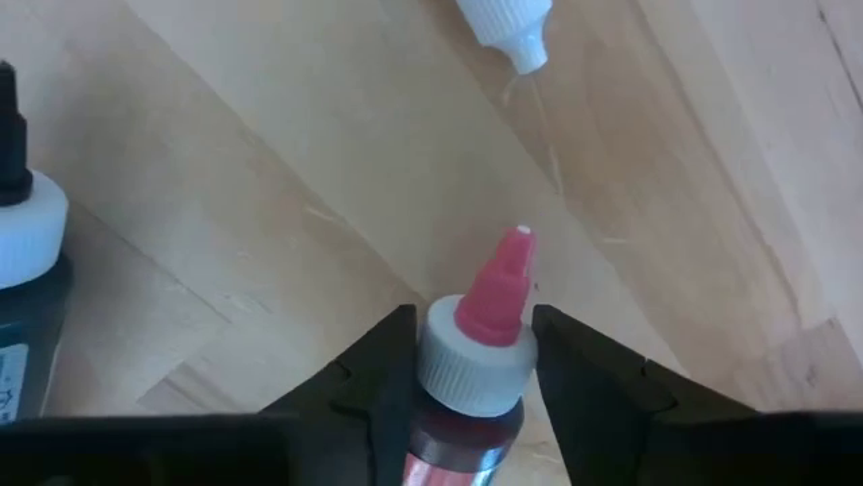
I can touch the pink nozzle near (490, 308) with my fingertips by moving 0.2 cm right, 1.1 cm up and 1.3 cm back.
